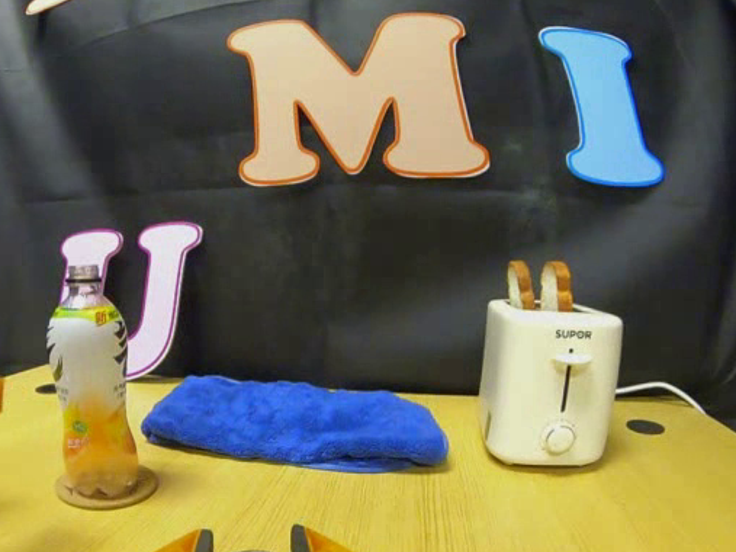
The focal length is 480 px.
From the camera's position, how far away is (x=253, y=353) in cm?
78.3

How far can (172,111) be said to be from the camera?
0.780 m

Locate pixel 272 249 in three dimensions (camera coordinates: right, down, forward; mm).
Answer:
(-159, -53, 766)

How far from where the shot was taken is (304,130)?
0.745 m

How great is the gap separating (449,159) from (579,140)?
0.734 feet

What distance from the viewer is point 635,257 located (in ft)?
2.099

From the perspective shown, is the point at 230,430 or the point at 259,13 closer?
the point at 230,430

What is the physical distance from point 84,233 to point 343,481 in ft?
2.541

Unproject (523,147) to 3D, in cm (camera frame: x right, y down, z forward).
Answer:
(25.4, -23.3, 68.7)

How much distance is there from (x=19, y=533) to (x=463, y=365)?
652 millimetres

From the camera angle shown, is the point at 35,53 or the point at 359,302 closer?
the point at 359,302

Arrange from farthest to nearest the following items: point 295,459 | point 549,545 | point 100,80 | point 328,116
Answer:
point 100,80 > point 328,116 > point 295,459 > point 549,545

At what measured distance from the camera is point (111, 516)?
0.911ft

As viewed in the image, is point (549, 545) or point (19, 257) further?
point (19, 257)

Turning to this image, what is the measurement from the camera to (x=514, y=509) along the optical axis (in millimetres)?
339

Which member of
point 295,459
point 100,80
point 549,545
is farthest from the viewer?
point 100,80

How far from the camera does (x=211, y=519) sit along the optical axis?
300 mm

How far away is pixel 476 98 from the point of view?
0.697 metres

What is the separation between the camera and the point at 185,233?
0.787 m

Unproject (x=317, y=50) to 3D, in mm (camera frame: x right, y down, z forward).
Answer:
(-63, -454, 728)

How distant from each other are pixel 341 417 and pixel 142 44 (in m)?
0.911

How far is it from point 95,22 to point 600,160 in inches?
43.42

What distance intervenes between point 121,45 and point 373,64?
1.844 feet
